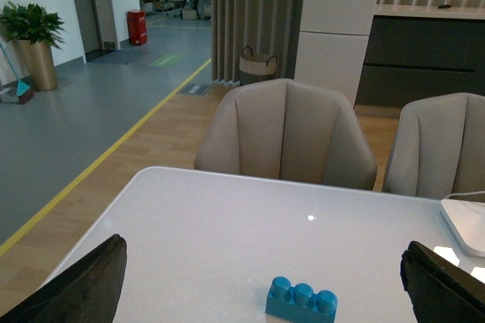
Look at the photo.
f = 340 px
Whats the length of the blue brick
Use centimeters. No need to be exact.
9cm.
